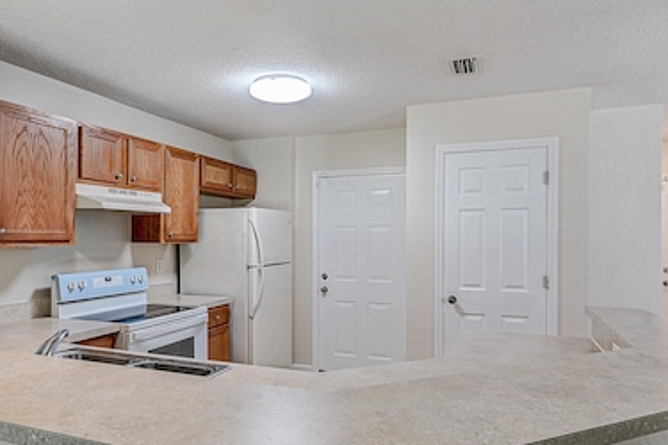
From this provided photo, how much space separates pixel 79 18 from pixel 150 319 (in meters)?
1.72

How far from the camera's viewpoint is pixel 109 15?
2.30 metres

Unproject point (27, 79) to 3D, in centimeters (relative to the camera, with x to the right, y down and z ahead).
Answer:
(-181, -84, 291)

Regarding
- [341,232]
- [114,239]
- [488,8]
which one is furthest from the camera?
[341,232]

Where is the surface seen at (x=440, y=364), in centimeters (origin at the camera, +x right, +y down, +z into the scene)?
(34, 46, 162)

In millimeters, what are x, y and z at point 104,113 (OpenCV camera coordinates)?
(-1629, -765, 3502)

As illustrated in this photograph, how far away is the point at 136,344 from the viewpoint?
9.30 ft

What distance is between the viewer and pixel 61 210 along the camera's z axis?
277 cm

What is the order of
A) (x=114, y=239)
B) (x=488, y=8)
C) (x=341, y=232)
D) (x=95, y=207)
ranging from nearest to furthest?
(x=488, y=8) < (x=95, y=207) < (x=114, y=239) < (x=341, y=232)

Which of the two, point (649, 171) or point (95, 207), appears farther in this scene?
point (649, 171)

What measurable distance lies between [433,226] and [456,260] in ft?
1.02

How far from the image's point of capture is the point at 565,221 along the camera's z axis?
11.7ft

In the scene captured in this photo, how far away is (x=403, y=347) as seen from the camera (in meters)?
4.52

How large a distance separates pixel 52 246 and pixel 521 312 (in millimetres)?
3156

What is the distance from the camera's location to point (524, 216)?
3.67 meters

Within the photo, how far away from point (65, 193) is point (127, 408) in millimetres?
2255

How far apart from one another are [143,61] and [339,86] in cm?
123

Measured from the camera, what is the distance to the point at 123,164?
332 cm

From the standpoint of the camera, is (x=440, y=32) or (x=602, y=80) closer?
(x=440, y=32)

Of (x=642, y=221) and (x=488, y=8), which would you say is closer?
(x=488, y=8)

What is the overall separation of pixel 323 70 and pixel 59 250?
203 cm

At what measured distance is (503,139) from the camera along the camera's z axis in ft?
12.2

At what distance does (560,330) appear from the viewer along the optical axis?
3.54m
